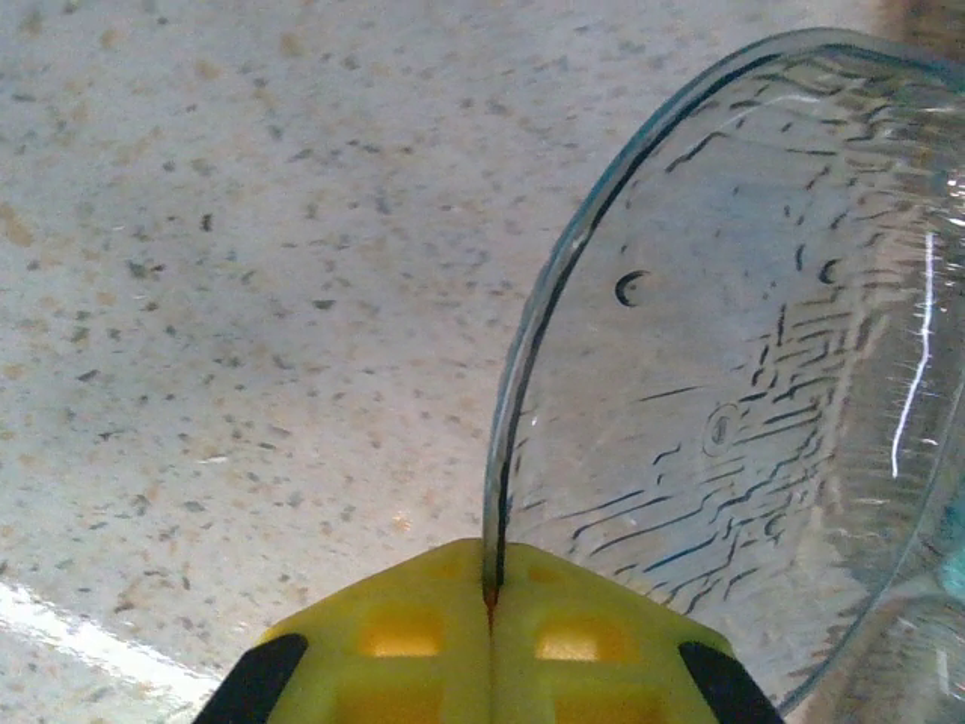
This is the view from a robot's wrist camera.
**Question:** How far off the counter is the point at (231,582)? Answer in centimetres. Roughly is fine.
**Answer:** 0

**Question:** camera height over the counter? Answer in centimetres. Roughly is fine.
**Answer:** 13

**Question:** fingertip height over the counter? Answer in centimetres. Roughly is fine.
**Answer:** 6

